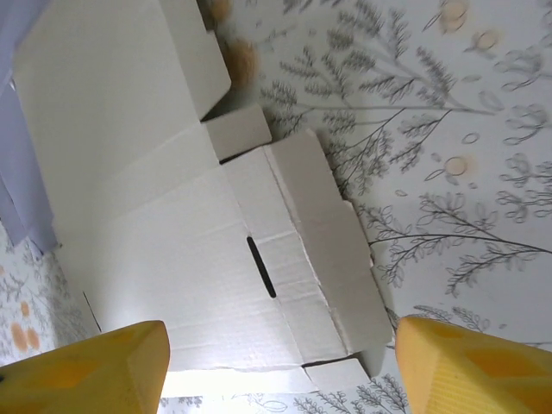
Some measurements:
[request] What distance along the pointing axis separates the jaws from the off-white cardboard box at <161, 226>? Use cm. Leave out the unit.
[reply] 13.4
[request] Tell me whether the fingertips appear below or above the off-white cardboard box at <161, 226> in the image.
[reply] below
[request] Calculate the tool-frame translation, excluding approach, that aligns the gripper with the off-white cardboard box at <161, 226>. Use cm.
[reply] 8.0 to the left; 3.8 down
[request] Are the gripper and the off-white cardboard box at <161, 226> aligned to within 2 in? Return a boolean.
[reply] false
